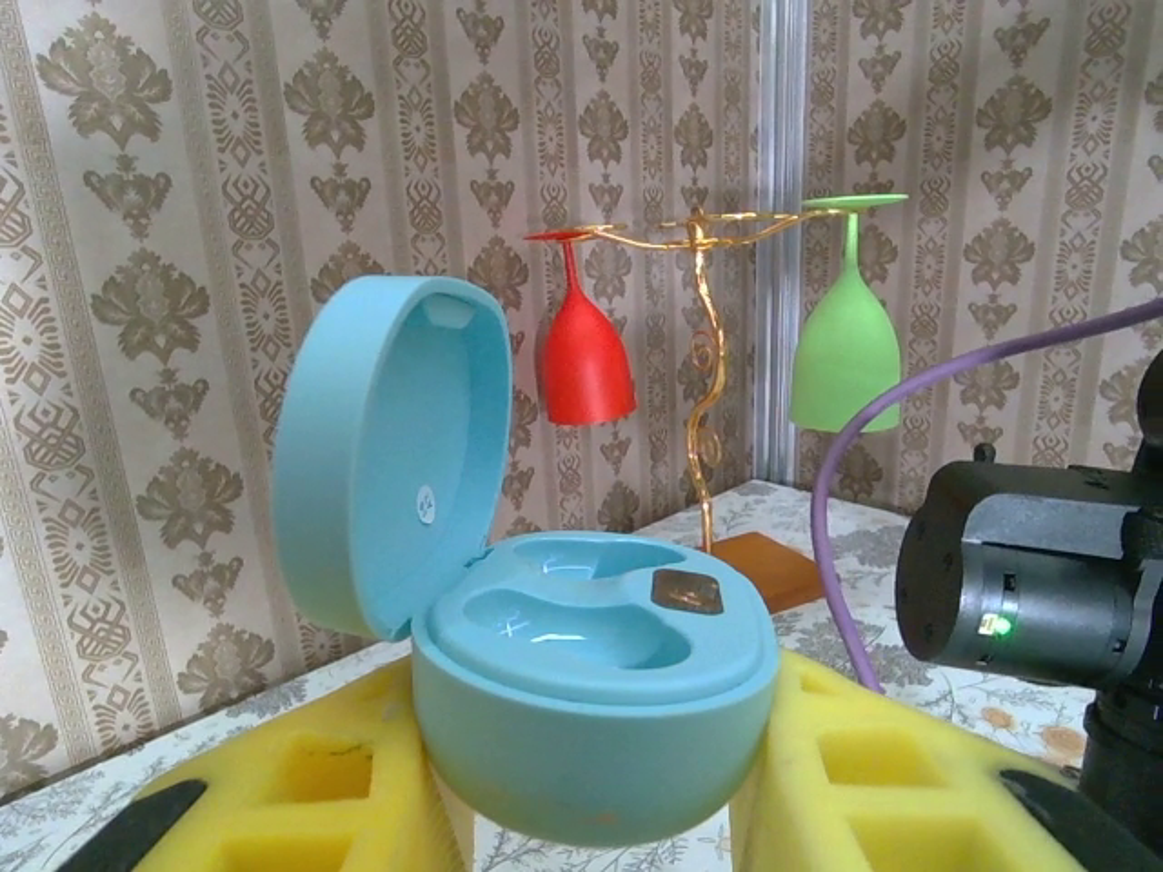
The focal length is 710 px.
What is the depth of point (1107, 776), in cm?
24.4
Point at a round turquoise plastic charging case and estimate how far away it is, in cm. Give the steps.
Location: (595, 667)
Endpoints: (300, 353), (713, 812)
Size in pixels = sqrt((713 - 300)**2 + (812 - 353)**2) = 617 px
Real size ~ 6.1 cm
Distance = focal length * real size / size in pixels = 710 * 6.1 / 617 = 7.0 cm
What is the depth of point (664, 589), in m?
0.09
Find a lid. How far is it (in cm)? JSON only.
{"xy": [393, 422], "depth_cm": 8.3}
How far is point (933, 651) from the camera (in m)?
0.24
